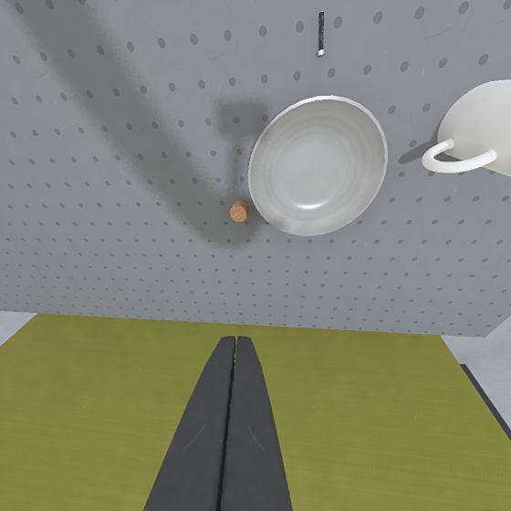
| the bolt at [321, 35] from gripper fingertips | 28.6 centimeters |
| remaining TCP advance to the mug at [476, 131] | 16.7 centimeters |
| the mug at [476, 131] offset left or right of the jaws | Right by 22.0 centimeters |
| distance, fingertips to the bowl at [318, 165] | 25.3 centimeters |
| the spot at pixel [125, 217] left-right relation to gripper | Left |
